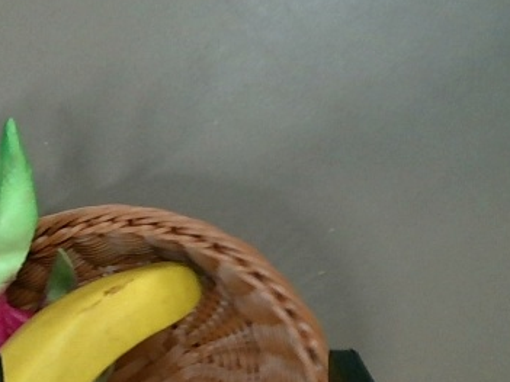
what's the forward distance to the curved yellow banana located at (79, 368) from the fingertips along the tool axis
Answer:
7.8 centimetres
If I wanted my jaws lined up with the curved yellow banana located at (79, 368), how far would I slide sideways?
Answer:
left 4.3 centimetres
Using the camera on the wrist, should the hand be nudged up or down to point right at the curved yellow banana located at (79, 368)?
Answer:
down
